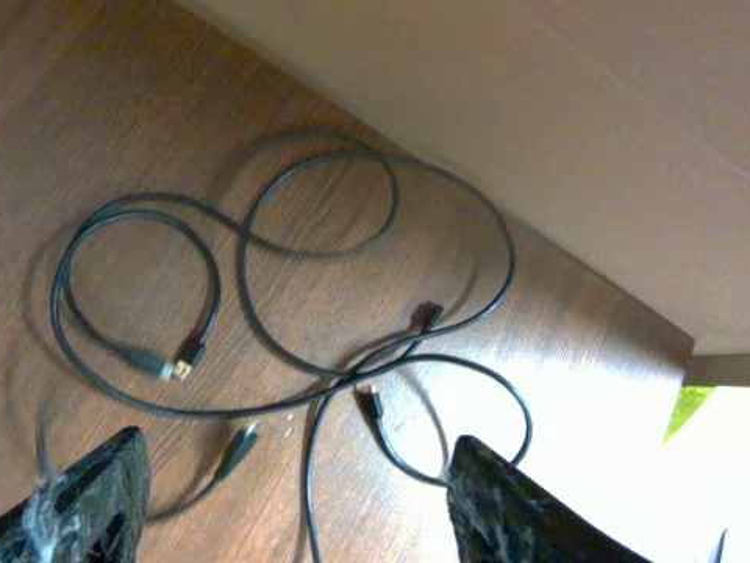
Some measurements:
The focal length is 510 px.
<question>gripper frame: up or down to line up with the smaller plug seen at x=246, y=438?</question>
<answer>Down</answer>
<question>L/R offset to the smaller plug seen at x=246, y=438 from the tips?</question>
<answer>5 cm left</answer>
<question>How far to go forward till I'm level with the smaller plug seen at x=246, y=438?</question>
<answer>About 24 cm</answer>
